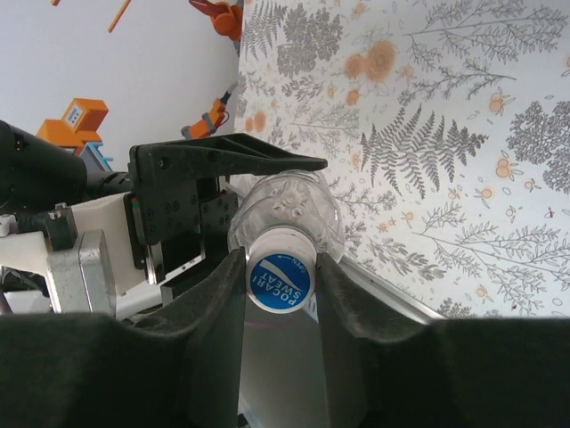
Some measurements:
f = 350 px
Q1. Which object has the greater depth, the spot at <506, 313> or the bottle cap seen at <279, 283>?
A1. the spot at <506, 313>

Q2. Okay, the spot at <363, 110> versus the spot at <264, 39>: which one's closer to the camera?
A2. the spot at <363, 110>

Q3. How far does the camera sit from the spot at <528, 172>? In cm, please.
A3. 29.8 cm

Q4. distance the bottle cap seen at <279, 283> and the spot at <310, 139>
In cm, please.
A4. 42.0 cm

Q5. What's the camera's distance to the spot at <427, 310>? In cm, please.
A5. 39.2 cm

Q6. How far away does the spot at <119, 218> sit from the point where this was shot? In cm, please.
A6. 20.8 cm

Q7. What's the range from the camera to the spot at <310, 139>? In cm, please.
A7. 53.6 cm

